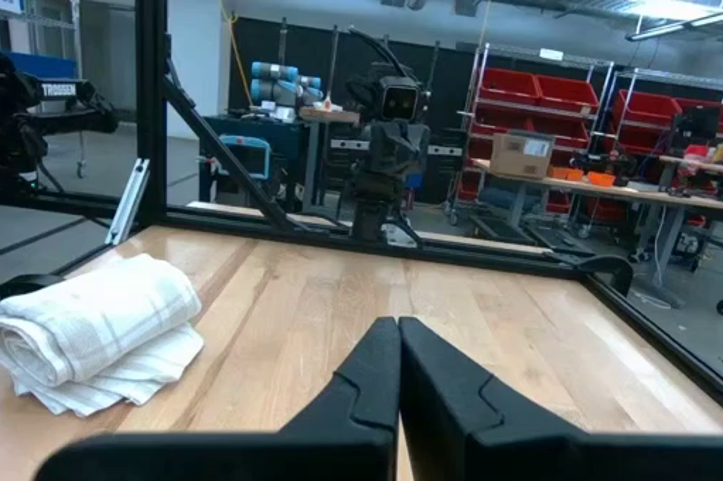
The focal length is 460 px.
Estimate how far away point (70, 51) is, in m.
3.897
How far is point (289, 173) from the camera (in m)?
2.507
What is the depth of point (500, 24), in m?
4.000
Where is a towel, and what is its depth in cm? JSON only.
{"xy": [94, 341], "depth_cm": 33.0}
